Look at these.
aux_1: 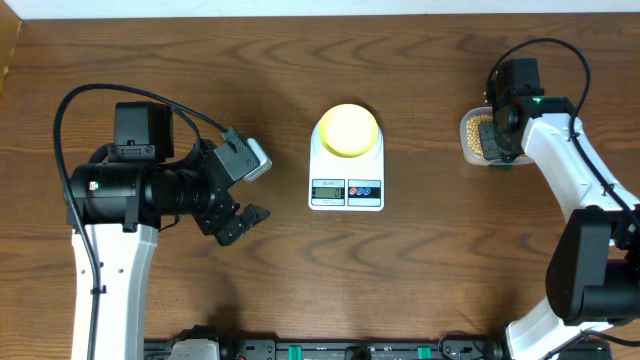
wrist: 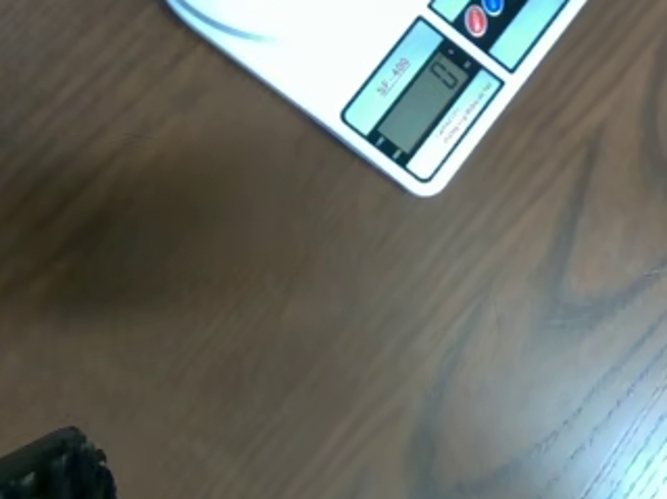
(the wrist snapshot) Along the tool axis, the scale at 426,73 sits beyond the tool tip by 27.2 cm.
